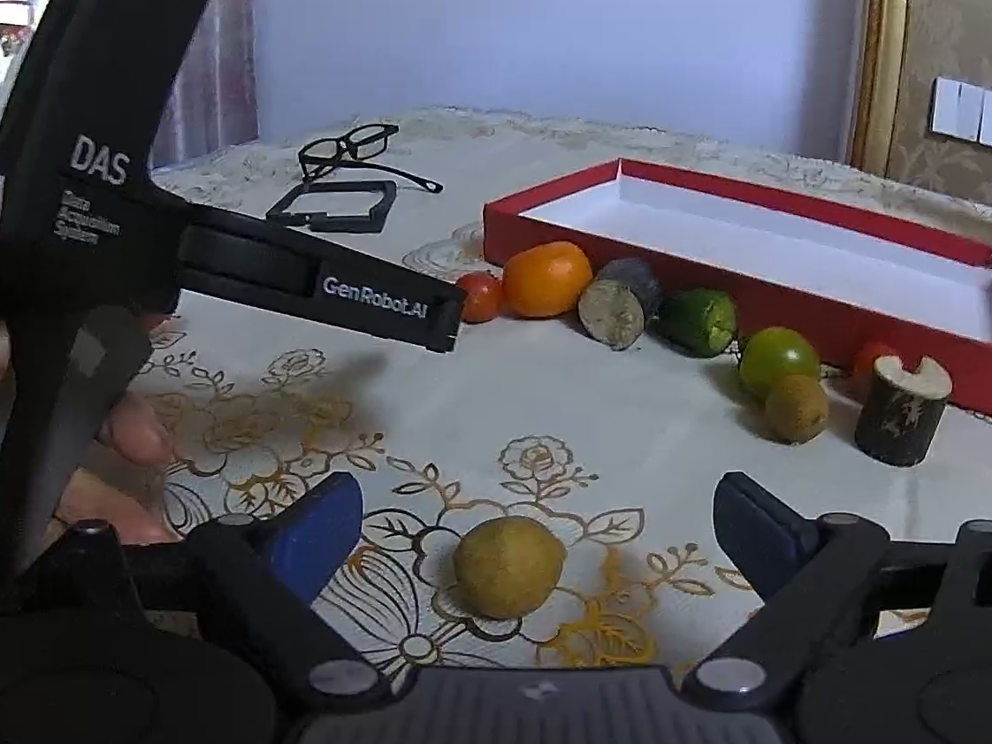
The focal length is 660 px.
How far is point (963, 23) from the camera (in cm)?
80.5
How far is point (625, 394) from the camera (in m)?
0.273
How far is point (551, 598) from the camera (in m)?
0.175
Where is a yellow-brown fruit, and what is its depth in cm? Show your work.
Pixel: (508, 567)
Opposite edges: (459, 541), (549, 596)
Span in the image = sqrt((549 - 459)^2 + (596 - 541)^2) = 105 px
True span ≈ 2.8 cm
Depth = focal length * true span / span in the image = 660 * 2.8 / 105 = 17.6 cm
